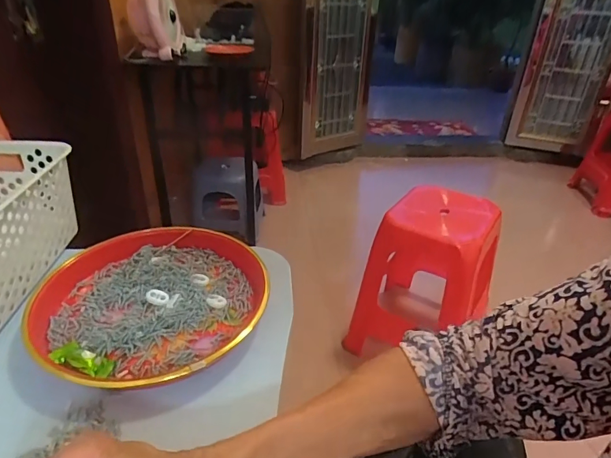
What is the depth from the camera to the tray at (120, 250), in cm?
41.3
